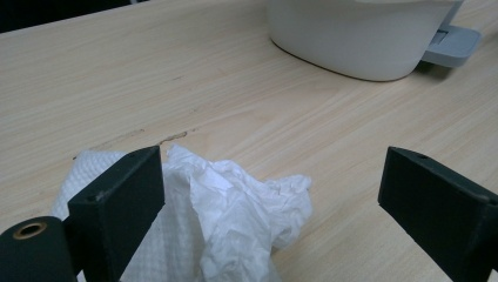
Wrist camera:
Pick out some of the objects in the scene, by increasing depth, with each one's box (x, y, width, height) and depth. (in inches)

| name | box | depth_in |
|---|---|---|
| white paper towel | [52, 145, 259, 137] | 4.1 |
| white plastic container | [268, 0, 194, 81] | 8.7 |

